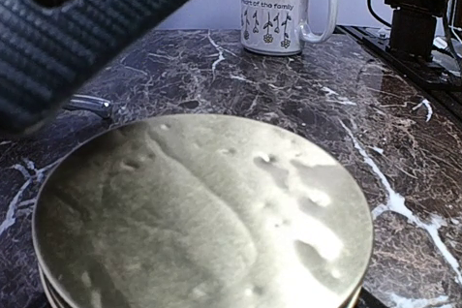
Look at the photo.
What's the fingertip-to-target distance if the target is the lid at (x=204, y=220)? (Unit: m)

0.043

